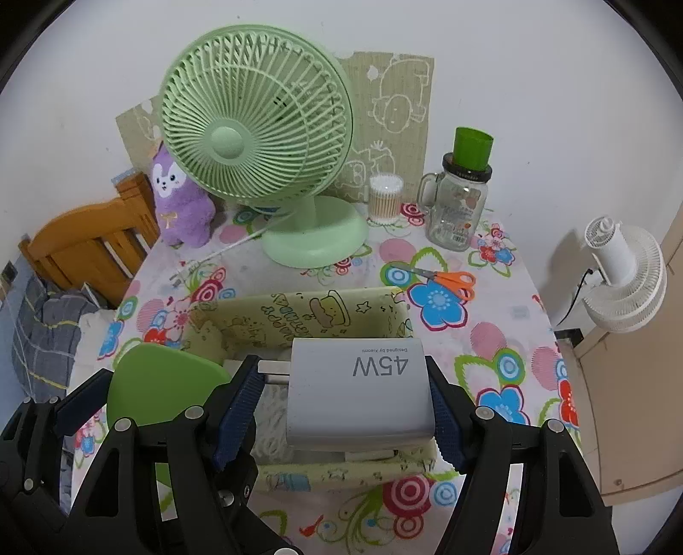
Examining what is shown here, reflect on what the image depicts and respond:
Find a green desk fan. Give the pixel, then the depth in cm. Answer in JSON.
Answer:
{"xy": [256, 141], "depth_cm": 19.2}

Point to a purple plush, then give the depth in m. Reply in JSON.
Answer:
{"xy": [179, 205], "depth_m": 0.369}

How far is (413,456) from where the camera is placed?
14.7cm

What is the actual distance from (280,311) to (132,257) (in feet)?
2.037

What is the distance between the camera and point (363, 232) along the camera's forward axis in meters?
0.407

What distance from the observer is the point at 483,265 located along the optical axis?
36.4 cm

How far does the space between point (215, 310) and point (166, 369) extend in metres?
0.122

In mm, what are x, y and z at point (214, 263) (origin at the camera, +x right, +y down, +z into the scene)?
(-206, -49, 399)

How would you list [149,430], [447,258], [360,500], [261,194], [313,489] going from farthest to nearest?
[447,258] > [261,194] > [360,500] > [313,489] > [149,430]

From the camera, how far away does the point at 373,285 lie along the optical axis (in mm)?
350

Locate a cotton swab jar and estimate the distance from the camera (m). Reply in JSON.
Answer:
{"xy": [384, 199], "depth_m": 0.390}

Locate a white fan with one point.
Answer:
[623,282]

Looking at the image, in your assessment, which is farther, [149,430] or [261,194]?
[261,194]

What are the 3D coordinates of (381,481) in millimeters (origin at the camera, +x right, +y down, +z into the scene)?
(26, 117, 131)

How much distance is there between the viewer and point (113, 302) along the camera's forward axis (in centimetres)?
70.8

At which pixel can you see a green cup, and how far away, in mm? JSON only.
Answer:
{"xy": [472, 149], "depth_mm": 263}

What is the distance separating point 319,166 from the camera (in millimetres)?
230

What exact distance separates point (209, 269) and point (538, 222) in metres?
0.709

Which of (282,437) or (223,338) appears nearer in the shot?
(282,437)

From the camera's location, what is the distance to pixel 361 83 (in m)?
0.310

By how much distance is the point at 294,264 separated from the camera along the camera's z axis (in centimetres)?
37.8

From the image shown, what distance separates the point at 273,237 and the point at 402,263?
7.94 inches
